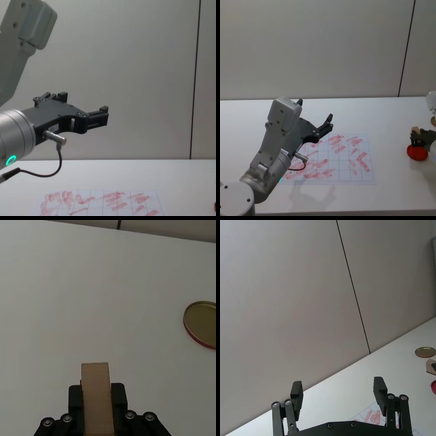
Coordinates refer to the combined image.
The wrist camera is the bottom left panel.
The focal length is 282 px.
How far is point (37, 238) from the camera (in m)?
0.357
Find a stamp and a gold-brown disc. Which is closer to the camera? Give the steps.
Stamp: at (96, 402), depth ≈ 15.8 cm
Gold-brown disc: at (211, 325), depth ≈ 29.7 cm
Depths: 15.8 < 29.7
Closer: stamp
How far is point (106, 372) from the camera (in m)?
0.169
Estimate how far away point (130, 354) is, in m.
0.276
